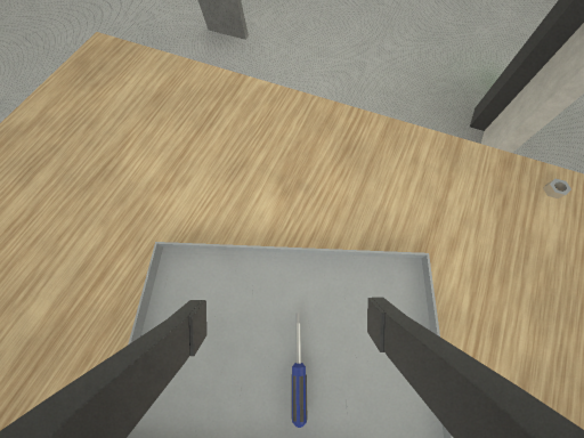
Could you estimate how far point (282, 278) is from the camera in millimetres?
287

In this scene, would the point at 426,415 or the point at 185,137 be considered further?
the point at 185,137

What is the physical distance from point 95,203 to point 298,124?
29.8 centimetres

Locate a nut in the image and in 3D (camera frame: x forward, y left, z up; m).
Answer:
(557, 188), at (0.306, -0.318, 0.036)

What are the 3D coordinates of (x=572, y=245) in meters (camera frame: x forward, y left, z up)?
(0.281, -0.309, -0.030)

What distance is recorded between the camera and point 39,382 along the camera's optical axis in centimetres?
26.7

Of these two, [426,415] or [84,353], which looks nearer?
[426,415]

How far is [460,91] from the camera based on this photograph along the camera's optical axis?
5.004 ft

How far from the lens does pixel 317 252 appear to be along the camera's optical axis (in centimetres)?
29.0

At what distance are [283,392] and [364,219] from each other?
203 mm

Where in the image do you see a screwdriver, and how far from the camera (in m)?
(299, 383), 0.236 m

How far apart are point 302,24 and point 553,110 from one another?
162.6 centimetres

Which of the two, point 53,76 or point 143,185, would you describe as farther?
point 53,76

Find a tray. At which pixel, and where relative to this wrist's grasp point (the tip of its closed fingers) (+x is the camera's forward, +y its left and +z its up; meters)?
(265,341), offset (0.125, 0.025, -0.074)

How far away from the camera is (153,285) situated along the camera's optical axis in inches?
11.54

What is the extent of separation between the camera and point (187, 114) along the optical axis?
391 millimetres

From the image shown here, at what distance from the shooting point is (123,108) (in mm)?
405

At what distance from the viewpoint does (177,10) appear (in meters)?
2.019

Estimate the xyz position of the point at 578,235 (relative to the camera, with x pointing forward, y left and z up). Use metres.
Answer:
(0.285, -0.320, -0.018)

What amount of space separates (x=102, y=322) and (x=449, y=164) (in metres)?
0.457
